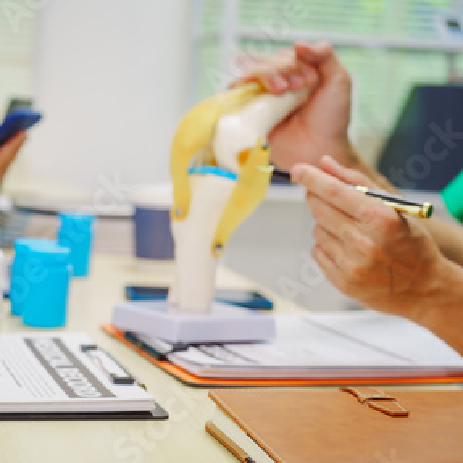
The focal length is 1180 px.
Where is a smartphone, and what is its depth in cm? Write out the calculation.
Position in the image: (218, 296)
Endpoints: (126, 291), (273, 305)
Size in pixels = sqrt((273 - 126)**2 + (305 - 291)**2) = 148 px
Actual size ~ 13.9 cm
Distance = focal length * actual size / size in pixels = 1180 * 13.9 / 148 = 110.8 cm
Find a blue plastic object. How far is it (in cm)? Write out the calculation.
Position in the image: (47, 286)
Endpoints: (44, 326), (50, 244)
Size in pixels = sqrt((50 - 44)**2 + (326 - 244)**2) = 82 px
Actual size ~ 6.9 cm
Distance = focal length * actual size / size in pixels = 1180 * 6.9 / 82 = 99.3 cm
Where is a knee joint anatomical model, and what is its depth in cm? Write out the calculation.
Position in the image: (218, 181)
Endpoints: (178, 307), (250, 84)
Size in pixels = sqrt((250 - 178)**2 + (307 - 84)**2) = 234 px
Actual size ~ 18.4 cm
Distance = focal length * actual size / size in pixels = 1180 * 18.4 / 234 = 92.8 cm
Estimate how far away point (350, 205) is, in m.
0.890
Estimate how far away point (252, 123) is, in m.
0.936
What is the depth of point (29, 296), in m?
0.982
